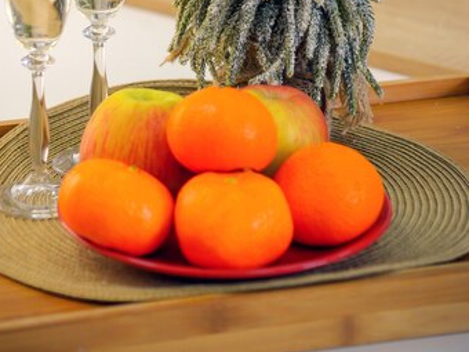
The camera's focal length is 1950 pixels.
Question: check: width of the red apple seen at [135, 133] < 1.7 inches?
Options: No | Yes
Answer: No

Question: Tell me the distance between the camera and the red apple seen at [135, 133].
Options: 20.7 inches | 44.7 inches
Answer: 44.7 inches

Question: Need depth of the red plate seen at [277, 269] from the camera.
Options: 19.7 inches | 9.2 inches | 42.3 inches
Answer: 42.3 inches

